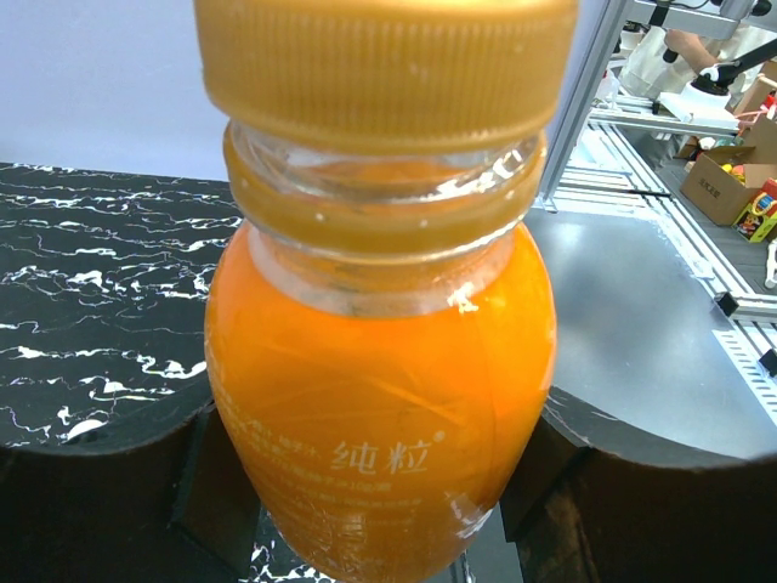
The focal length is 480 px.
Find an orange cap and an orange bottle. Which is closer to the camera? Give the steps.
Orange cap: pixel (341, 75), depth: about 4.9 cm
Orange bottle: pixel (381, 318), depth: about 6.9 cm
Depths: 4.9 < 6.9
Closer to the camera: orange cap
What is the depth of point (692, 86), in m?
1.203
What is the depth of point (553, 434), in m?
0.084
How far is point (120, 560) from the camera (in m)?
0.065
